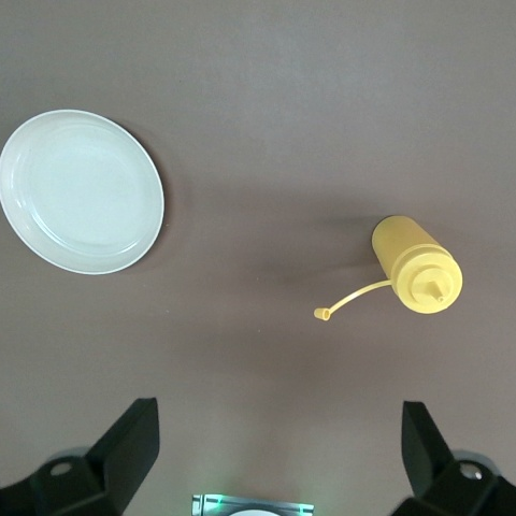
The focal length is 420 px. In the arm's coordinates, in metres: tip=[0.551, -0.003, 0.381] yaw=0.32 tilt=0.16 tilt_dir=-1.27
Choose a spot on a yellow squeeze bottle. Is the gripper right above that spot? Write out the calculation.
Yellow squeeze bottle: at (424, 274)
Going straight down, the gripper lands at: (300, 225)
Gap right in the picture ~ 0.114 m
Gap up in the picture ~ -0.015 m
Picture right, in the arm's axes = (cos(yaw), sin(yaw)) = (cos(0.32), sin(0.32)) = (0.949, 0.315)
Picture up, in the arm's axes = (-sin(yaw), cos(yaw)) = (-0.315, 0.949)
Move = gap right * picture right + gap up * picture up = 0.114 * (0.949, 0.315) + (-0.015) * (-0.315, 0.949) = (0.113, 0.022) m
Target = tip + move = (0.551, -0.003) + (0.113, 0.022) = (0.664, 0.019) m
Distance to move = sqrt(0.113**2 + 0.022**2) = 0.115 m
Lined up (within 0.02 m)? 0.115 >= 0.02, so no
